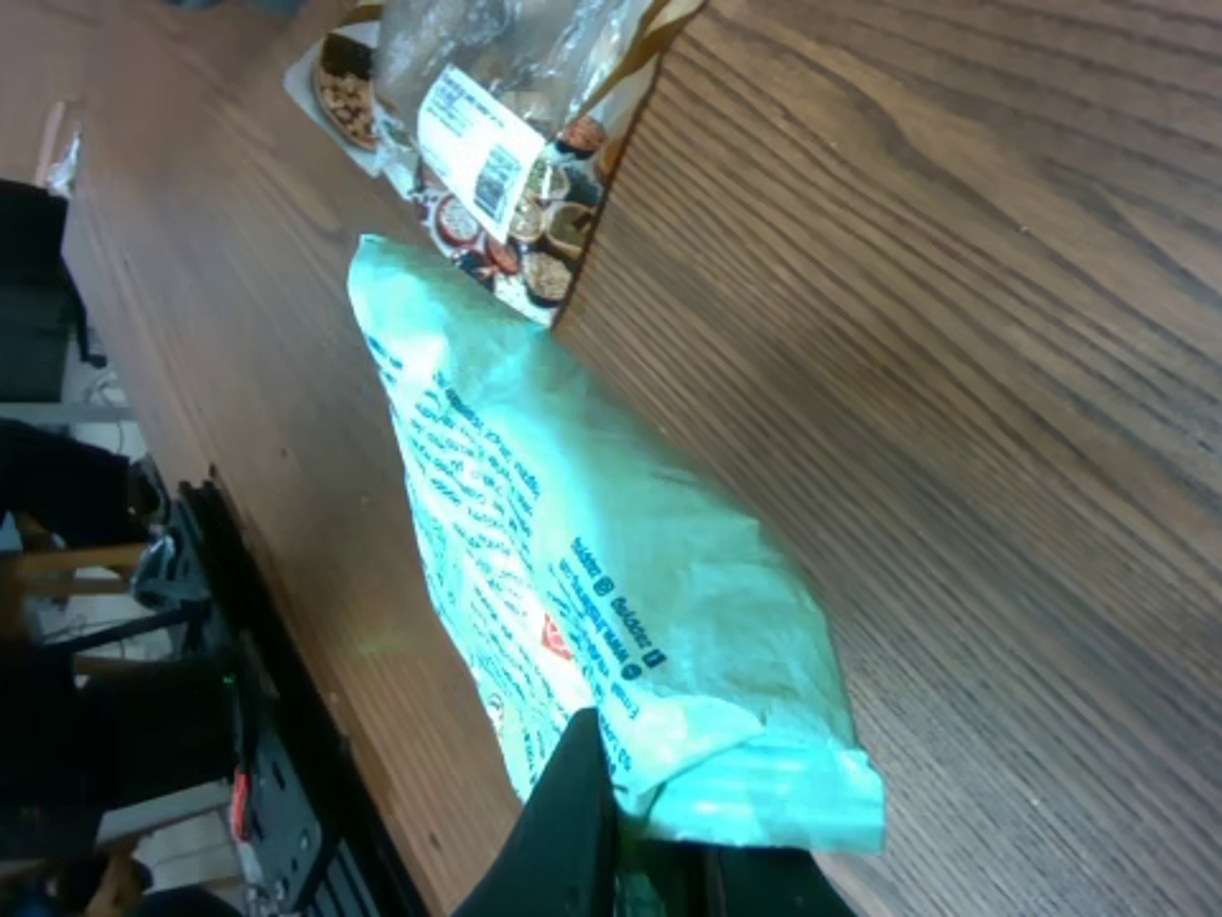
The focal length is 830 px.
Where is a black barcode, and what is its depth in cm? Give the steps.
Position in the image: (497, 177)
Opposite edges: (485, 212), (507, 150)
Size in the image = √((507 - 485)² + (212 - 150)²) = 66 px
Actual size ≈ 2.2 cm
Depth = focal length · actual size / size in the image = 830 · 2.2 / 66 = 27.7 cm
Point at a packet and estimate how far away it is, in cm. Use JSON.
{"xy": [622, 599], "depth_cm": 9.0}
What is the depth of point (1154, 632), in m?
0.171
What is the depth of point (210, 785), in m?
0.406
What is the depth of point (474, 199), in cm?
28.0
